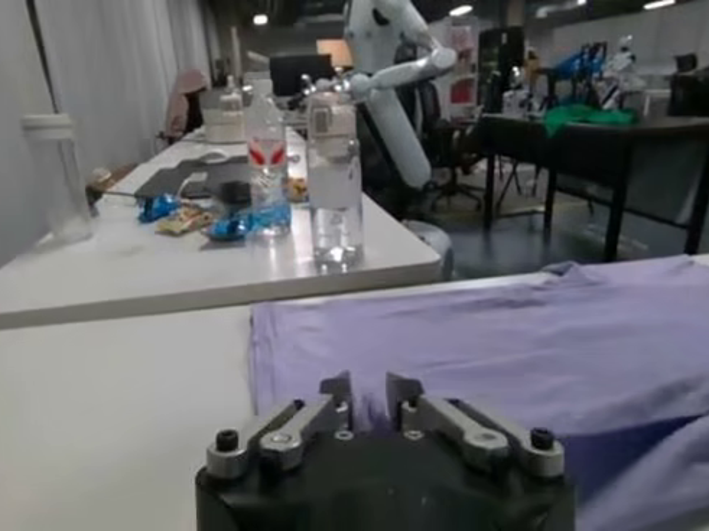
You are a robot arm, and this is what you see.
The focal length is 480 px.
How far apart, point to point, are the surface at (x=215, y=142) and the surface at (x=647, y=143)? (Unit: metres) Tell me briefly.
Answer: Straight line: 1.96 metres.
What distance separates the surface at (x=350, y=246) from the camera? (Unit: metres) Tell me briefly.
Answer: Roughly 0.62 metres.
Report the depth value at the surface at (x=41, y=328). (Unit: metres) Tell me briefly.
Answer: 0.47 metres from the camera.
